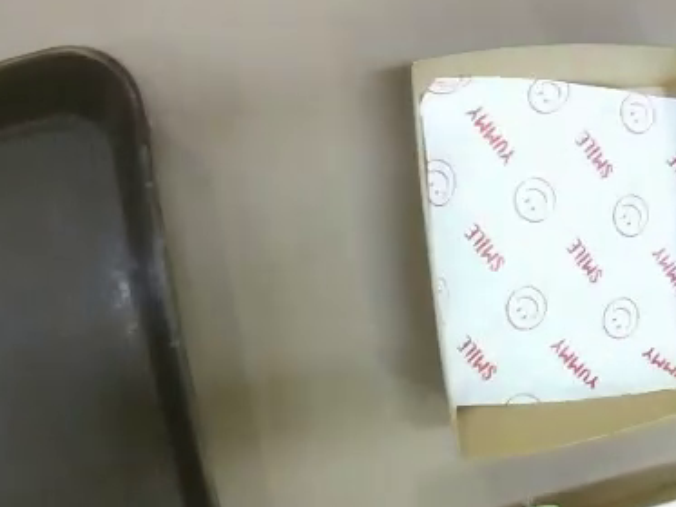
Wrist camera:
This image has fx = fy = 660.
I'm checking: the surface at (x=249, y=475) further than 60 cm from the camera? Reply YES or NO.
NO
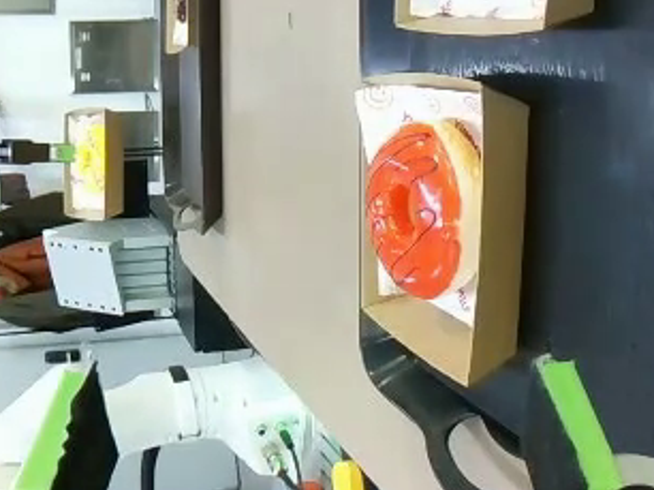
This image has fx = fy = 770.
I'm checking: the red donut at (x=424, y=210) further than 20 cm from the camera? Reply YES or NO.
YES
